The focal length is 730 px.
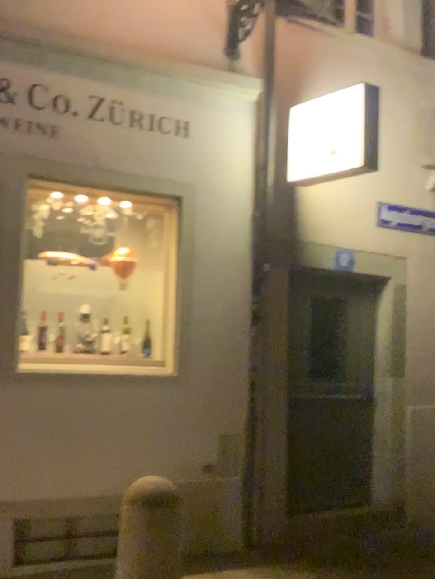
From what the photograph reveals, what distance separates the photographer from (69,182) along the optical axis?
15.8ft

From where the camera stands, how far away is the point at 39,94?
187 inches

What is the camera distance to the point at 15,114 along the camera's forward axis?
4.67 metres

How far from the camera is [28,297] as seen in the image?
4816 millimetres

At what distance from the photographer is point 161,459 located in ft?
16.2

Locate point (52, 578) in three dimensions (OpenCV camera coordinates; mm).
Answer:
(-1006, 1765, 4426)

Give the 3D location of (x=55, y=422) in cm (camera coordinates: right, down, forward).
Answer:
(-103, 85, 465)

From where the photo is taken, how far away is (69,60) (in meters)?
4.87

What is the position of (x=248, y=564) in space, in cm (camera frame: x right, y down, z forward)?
(21, 184, 484)

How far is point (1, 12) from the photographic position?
4.57 meters

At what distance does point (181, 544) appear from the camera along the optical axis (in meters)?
4.85

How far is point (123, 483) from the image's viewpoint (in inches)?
190
